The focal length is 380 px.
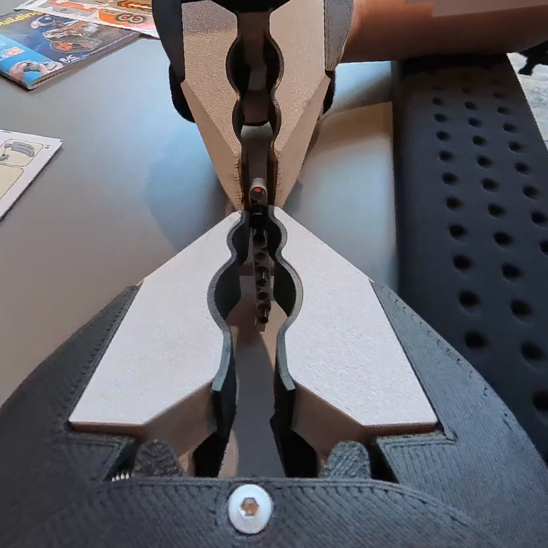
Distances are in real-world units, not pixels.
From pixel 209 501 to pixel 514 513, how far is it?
0.140ft

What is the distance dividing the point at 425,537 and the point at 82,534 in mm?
43

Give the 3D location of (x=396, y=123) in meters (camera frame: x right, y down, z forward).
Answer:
(0.093, -0.117, 0.283)

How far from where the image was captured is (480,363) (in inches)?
6.57

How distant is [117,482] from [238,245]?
0.247 feet

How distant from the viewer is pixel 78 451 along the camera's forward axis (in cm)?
6.2

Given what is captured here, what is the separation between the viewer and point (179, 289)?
0.308 ft

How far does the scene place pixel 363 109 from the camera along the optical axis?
0.300 metres

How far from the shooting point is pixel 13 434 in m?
0.064

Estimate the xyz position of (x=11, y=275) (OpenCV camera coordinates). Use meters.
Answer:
(-0.140, 0.000, 0.196)

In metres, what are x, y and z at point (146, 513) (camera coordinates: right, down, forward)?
(-0.017, 0.031, 0.052)

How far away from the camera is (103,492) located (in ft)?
0.176

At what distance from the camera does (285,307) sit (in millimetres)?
111

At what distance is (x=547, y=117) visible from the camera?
5.069 feet

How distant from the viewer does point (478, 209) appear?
0.216 metres
